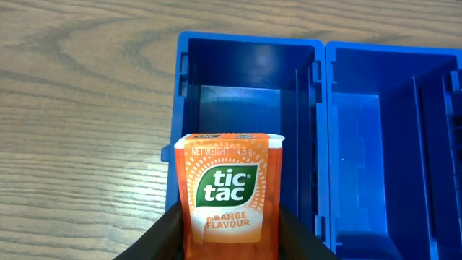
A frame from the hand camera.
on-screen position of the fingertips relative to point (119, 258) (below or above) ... above
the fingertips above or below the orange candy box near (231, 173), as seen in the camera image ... below
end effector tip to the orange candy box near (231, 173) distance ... 3.0 centimetres
